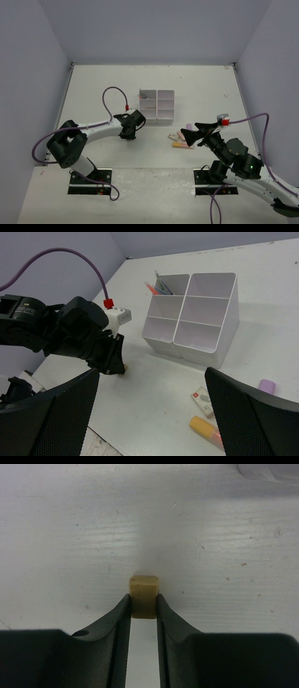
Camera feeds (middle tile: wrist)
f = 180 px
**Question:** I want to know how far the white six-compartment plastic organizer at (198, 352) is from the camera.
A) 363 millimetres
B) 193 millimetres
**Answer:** A)

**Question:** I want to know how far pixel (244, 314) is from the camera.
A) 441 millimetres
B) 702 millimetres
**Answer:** A)

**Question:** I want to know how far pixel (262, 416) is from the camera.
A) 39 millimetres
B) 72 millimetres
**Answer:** B)

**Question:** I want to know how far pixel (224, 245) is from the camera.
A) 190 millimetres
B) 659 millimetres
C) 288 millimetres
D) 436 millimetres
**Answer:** B)

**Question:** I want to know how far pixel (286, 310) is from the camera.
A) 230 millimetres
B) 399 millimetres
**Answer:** B)

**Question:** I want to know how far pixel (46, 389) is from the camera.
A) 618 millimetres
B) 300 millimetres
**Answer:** A)

